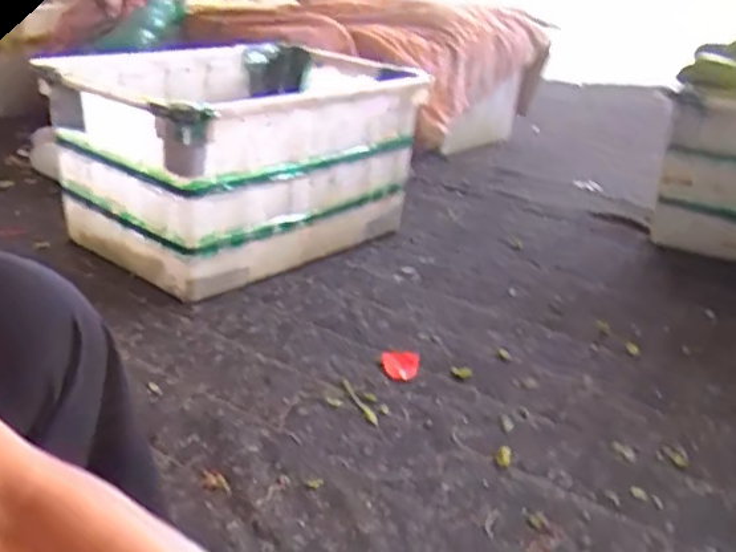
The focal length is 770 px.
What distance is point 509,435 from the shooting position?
110.8 cm

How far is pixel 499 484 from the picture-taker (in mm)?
1004

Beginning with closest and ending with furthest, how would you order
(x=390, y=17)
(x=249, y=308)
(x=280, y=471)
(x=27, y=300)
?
(x=27, y=300), (x=280, y=471), (x=249, y=308), (x=390, y=17)

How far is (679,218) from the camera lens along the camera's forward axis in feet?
5.991

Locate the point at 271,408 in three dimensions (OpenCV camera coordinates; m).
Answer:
(-0.140, 0.191, 1.117)

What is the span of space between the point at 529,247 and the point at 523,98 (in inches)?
42.57

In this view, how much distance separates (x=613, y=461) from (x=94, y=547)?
89.5 centimetres

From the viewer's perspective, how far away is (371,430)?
1082 millimetres

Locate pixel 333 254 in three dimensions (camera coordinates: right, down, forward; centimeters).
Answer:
(-7.2, -4.6, 161.7)

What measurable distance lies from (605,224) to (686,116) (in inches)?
15.93

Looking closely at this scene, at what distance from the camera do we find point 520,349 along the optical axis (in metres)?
1.368

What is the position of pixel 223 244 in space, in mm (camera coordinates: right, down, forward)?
(-255, -55, 1362)

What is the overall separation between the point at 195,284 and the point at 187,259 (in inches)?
3.46

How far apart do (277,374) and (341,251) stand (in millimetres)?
490

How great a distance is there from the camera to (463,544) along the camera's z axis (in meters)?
0.910

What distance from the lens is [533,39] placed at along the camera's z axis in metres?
2.653

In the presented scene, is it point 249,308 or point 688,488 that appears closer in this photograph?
point 688,488

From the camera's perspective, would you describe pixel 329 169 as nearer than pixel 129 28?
Yes

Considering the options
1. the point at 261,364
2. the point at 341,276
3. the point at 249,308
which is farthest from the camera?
the point at 341,276

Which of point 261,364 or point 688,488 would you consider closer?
point 688,488

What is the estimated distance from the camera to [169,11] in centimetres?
235.7

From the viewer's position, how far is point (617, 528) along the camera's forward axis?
939mm

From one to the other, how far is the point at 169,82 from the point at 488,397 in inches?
41.13
